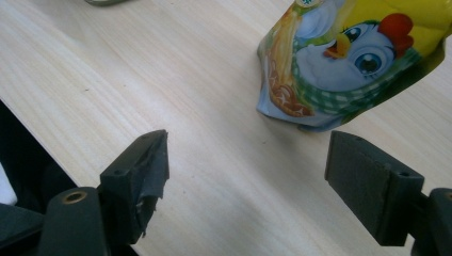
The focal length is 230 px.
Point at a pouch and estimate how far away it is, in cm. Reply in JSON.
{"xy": [345, 59], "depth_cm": 10.3}
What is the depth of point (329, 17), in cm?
11.4
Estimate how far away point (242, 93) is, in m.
0.180
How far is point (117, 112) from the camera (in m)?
0.150
